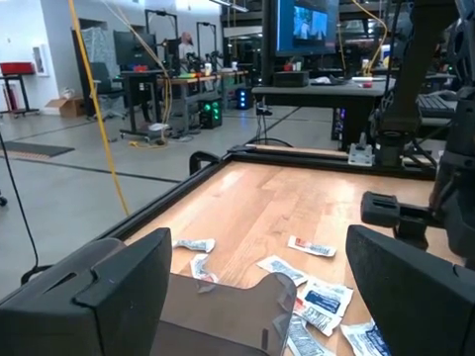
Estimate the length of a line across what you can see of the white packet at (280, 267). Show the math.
Physical size ≈ 5.9 cm
Endpoints: (264, 259), (305, 281)
Size in the image = √((305 - 264)² + (281 - 259)²) = 47 px
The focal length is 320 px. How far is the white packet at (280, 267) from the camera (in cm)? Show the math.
Depth = focal length · physical size / size in the image = 320 · 5.9 / 47 = 40.2 cm
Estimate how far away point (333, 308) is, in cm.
32.4
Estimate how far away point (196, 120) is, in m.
4.96
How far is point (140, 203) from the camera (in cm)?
262.9
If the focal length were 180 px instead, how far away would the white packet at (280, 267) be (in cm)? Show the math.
Depth = focal length · physical size / size in the image = 180 · 5.9 / 47 = 22.6 cm
